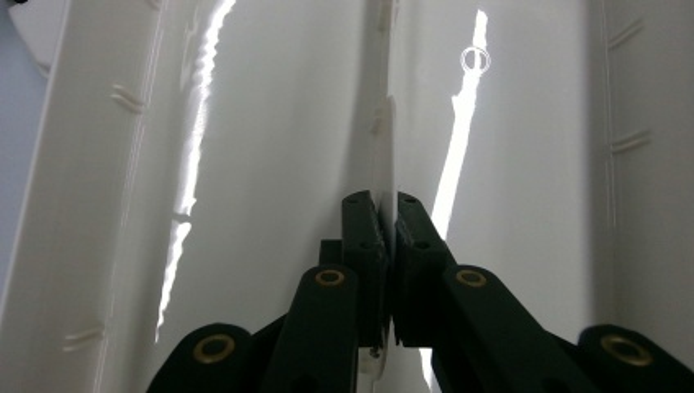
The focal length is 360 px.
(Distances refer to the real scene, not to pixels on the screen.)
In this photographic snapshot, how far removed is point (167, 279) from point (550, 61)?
223mm

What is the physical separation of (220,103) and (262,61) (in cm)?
3.1

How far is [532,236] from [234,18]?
0.187 meters

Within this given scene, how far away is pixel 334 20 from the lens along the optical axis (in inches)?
7.36

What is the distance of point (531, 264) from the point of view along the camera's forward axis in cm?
17.4

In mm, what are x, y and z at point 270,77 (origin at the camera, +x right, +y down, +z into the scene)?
(-39, -61, 181)

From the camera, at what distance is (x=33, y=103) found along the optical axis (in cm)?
22.9

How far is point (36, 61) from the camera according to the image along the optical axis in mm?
218

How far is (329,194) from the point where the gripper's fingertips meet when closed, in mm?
66

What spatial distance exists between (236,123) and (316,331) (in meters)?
0.140

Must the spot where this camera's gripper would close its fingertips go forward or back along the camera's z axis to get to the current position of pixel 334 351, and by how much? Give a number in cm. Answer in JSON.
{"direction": "back", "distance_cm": 5.7}

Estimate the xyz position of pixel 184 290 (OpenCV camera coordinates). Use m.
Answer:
(-0.077, 0.044, 0.168)

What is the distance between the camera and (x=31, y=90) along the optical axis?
0.754 ft

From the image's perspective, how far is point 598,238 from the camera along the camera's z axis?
175mm

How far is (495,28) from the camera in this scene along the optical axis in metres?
0.186

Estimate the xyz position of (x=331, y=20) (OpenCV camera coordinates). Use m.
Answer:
(-0.008, -0.093, 0.187)

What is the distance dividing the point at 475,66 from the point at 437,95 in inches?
1.06

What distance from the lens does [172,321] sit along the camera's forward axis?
0.165 meters

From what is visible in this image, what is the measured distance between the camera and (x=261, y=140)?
0.583 feet

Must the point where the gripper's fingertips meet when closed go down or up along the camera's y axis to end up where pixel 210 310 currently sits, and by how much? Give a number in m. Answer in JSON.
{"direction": "down", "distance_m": 0.046}

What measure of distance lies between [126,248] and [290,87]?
109 mm

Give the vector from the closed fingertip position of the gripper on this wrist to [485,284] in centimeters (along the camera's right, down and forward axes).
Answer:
(1.9, 1.1, -3.9)
